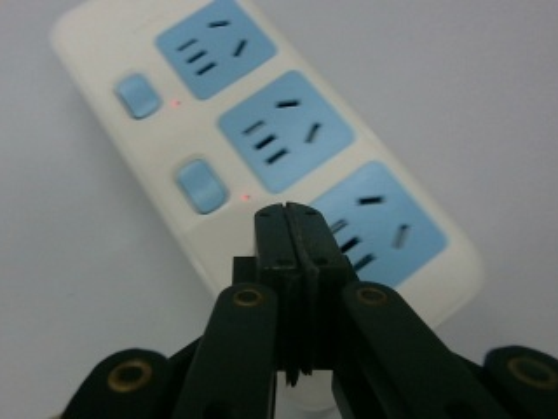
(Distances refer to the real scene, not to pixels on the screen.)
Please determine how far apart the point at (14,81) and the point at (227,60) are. 0.111 m
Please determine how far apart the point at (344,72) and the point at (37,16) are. 0.152 m
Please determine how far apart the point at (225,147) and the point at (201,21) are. 0.052 m
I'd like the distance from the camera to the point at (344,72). 0.168 m
